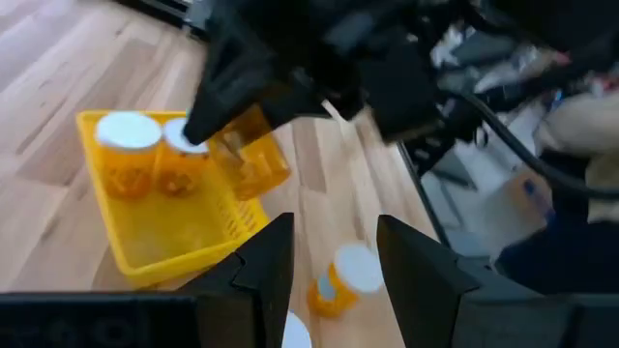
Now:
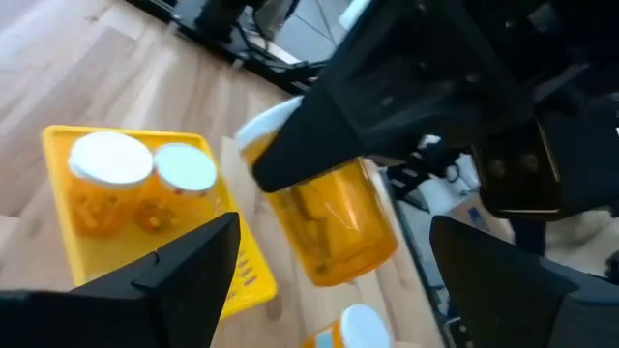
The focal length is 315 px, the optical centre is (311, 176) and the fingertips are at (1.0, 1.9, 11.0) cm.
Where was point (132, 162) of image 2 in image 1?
[144, 132]
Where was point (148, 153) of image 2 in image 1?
[157, 125]
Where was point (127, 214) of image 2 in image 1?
[150, 181]
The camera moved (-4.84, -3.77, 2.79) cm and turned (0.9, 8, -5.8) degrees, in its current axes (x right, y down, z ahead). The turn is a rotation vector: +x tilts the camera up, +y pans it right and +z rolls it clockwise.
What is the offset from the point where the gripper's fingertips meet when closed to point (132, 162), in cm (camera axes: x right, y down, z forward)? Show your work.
In image 1: (144, 132)
Lens distortion: small
With the camera's turn undone = (144, 132) rotated by (-0.9, -8, 5.8) degrees = (89, 113)
Disparity in y = 113 - 162 = -49 px
Pixels from centre = 113 - 176 = -63 px
Depth = (focal length · move down - pixels from centre · move ahead) / disparity = (315 · (-3.77) - (-63) · 2.79) / (-49) = (-1187.55 - (-175.77)) / (-49) = -1011.78 / (-49) = 20.6 cm
Right of the camera = (x - centre x) · depth / focal length = (132 - 311) · 20.6 / 315 = -11.7 cm
Down from the camera = (y - centre y) · depth / focal length = (162 - 176) · 20.6 / 315 = -0.9 cm
Offset = (right, down, depth) - fingertips = (-11.7, -0.9, 20.6) - (1.0, 1.9, 11.0) = (-12.7, -2.8, 9.6) cm
Between the fingers? no
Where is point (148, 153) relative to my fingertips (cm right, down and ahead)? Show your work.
In image 1: (157, 125)
Lens distortion: small
With the camera's turn undone = (157, 125) rotated by (-0.9, -8, 5.8) degrees = (105, 107)
Disparity in y = 107 - 153 = -46 px
Pixels from centre = 107 - 176 = -69 px
Depth = (focal length · move down - pixels from centre · move ahead) / disparity = (315 · (-3.77) - (-69) · 2.79) / (-46) = (-1187.55 - (-192.51)) / (-46) = -995.04 / (-46) = 21.6 cm
Right of the camera ≈ -11.3 cm
Down from the camera ≈ -1.6 cm
Offset = (right, down, depth) - fingertips = (-11.3, -1.6, 21.6) - (1.0, 1.9, 11.0) = (-12.3, -3.5, 10.6) cm
Between the fingers? no
